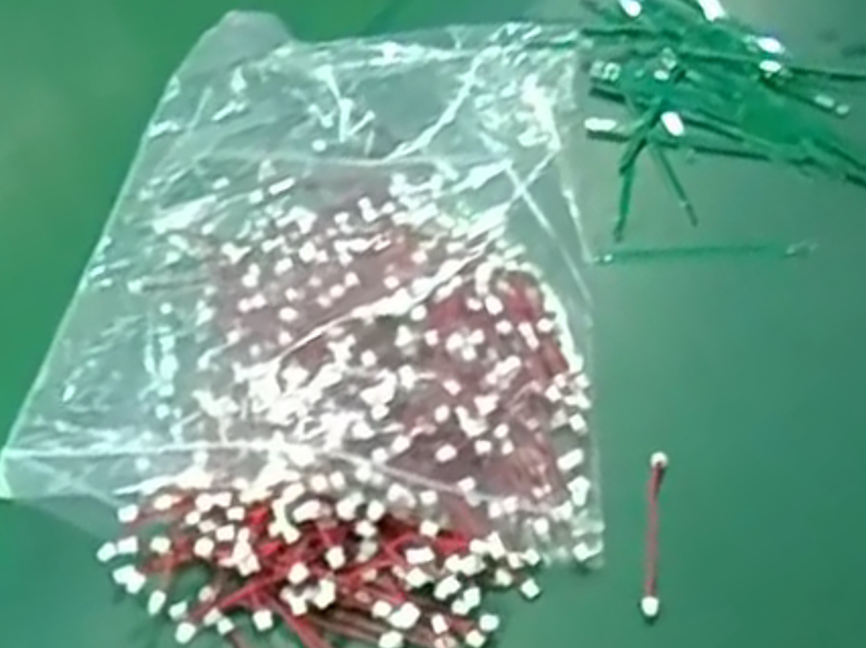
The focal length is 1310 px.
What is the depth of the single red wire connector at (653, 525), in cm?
40.1
